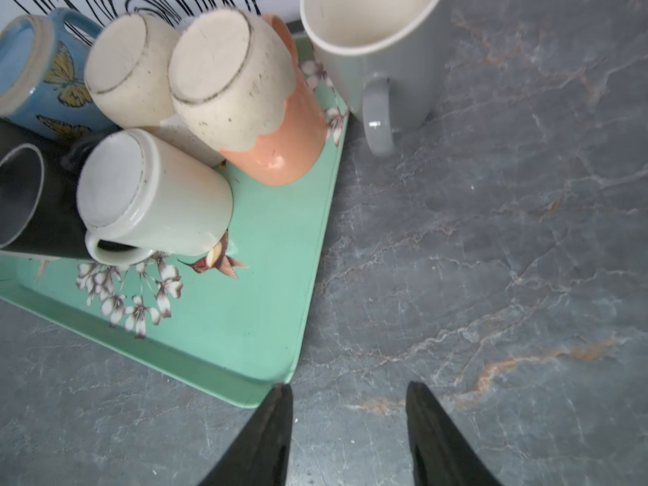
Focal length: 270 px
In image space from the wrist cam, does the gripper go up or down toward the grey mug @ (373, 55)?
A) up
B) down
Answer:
A
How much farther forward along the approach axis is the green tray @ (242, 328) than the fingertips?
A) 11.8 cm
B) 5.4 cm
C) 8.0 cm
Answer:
A
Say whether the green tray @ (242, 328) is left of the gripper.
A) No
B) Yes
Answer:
B
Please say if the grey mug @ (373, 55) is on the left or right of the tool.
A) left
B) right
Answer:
B
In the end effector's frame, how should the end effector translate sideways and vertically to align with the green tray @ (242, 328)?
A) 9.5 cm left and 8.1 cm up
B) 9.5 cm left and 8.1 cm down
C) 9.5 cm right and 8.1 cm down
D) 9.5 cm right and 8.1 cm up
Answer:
B
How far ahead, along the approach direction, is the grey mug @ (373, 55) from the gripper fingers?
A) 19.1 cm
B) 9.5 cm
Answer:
B
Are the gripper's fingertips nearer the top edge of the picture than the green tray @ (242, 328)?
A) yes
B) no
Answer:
B
